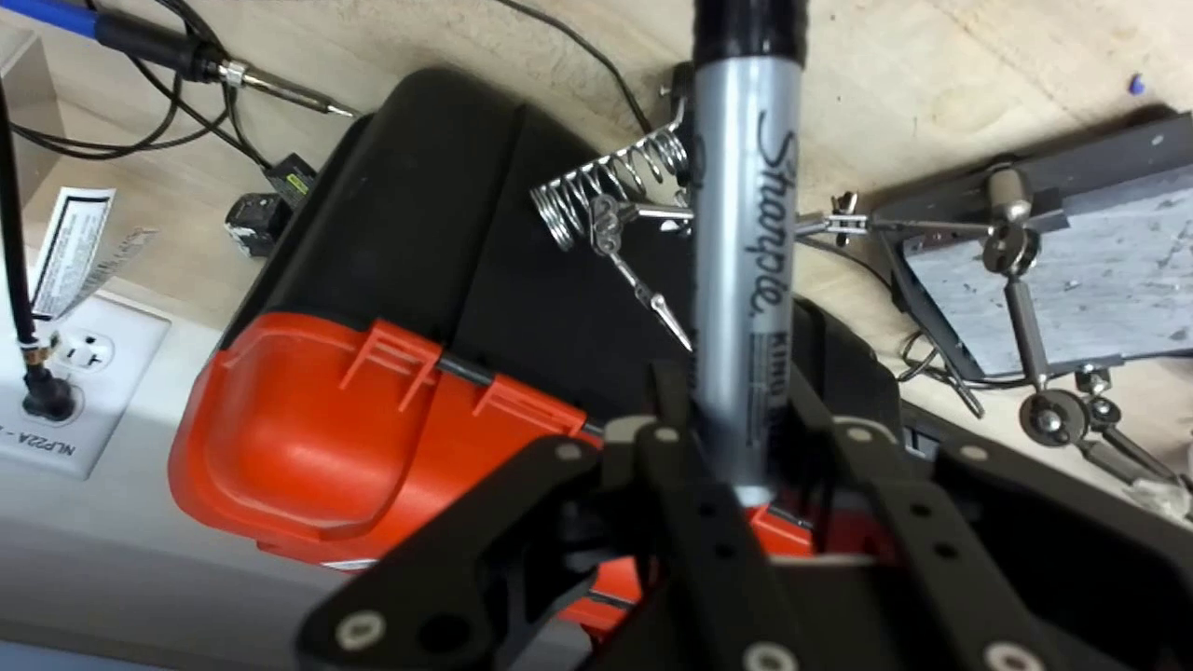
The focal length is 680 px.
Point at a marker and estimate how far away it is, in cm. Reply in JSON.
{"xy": [746, 233], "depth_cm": 13.3}
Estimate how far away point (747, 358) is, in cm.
13.9
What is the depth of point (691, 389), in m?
0.150
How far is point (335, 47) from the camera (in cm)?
35.3
